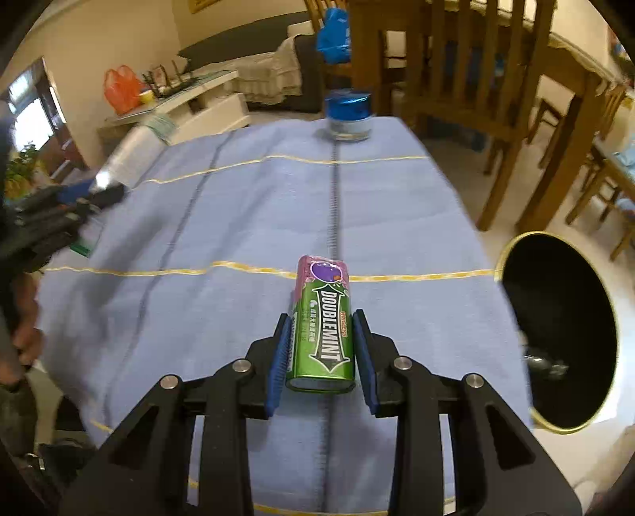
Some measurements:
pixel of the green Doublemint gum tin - (324, 325)
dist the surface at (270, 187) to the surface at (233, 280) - 11.4 cm
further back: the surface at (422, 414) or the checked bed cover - not in frame
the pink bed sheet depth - not in this picture
